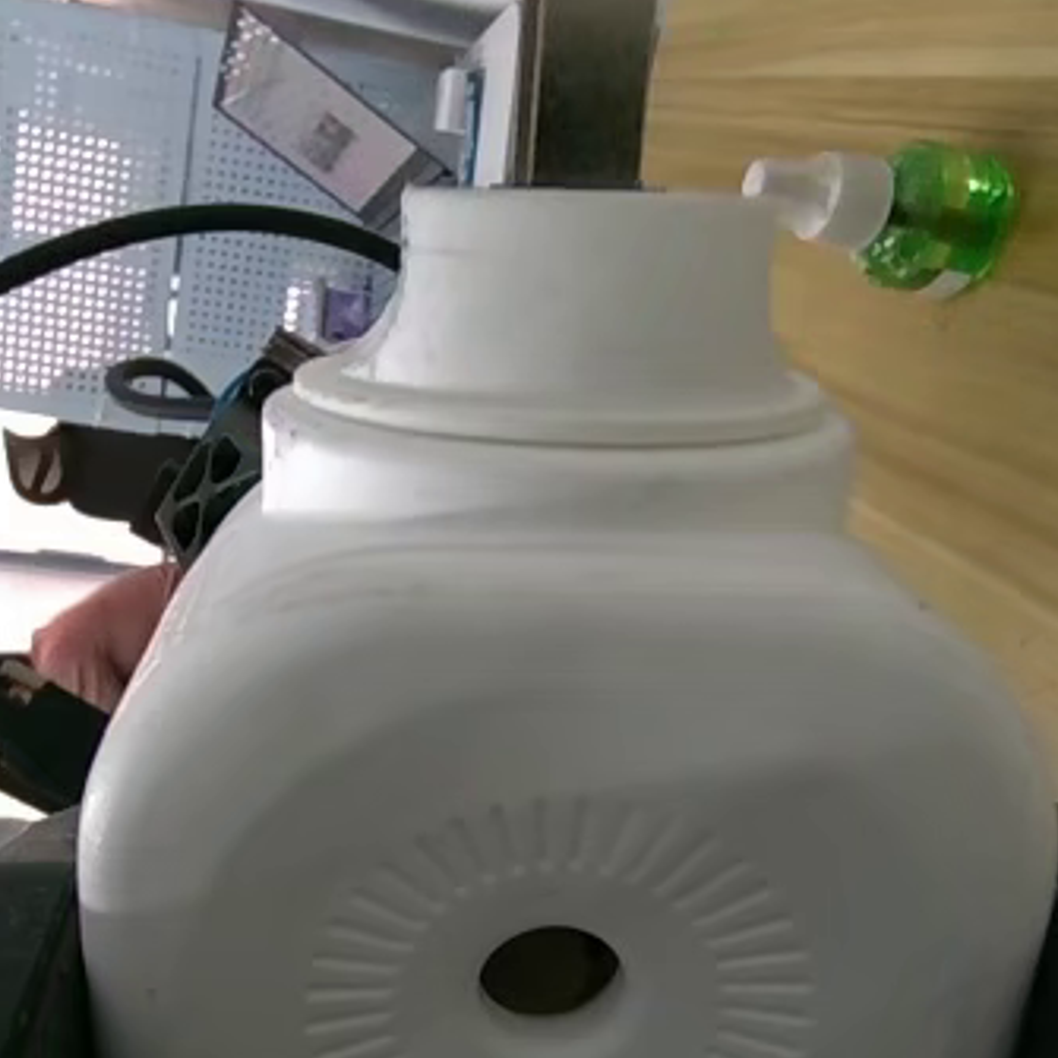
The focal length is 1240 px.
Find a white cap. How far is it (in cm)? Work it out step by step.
Pixel: (832, 197)
Edge pixels: (745, 175), (889, 211)
Span in the image = sqrt((889 - 745)^2 + (211 - 175)^2) = 148 px
Real span: about 4.5 cm
Depth = focal length * real span / span in the image = 1240 * 4.5 / 148 = 37.7 cm
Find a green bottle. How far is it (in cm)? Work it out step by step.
Pixel: (923, 213)
Edge pixels: (747, 173), (1004, 238)
Span in the image = sqrt((1004 - 747)^2 + (238 - 173)^2) = 265 px
Real span: about 8.2 cm
Depth = focal length * real span / span in the image = 1240 * 8.2 / 265 = 38.4 cm
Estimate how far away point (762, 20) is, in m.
0.534
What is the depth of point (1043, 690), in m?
0.347
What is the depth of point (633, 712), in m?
0.064
